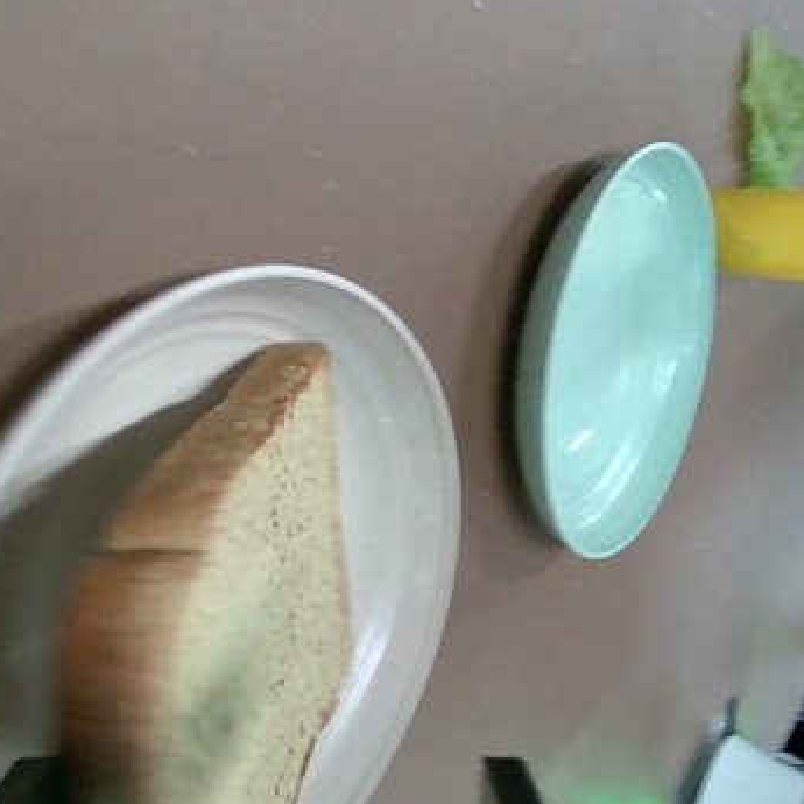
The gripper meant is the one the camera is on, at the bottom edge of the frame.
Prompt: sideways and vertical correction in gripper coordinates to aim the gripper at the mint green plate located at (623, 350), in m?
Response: The gripper should go 0.16 m right and 0.09 m up.

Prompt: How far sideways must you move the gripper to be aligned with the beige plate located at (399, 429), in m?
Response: 0.03 m right, approximately.

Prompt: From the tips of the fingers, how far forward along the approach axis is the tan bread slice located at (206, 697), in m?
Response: Approx. 0.02 m.

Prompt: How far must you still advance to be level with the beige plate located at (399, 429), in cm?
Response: Roughly 15 cm ahead of the tips.

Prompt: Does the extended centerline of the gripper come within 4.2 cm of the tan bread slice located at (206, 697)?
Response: yes

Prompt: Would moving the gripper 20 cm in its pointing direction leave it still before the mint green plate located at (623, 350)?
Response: yes

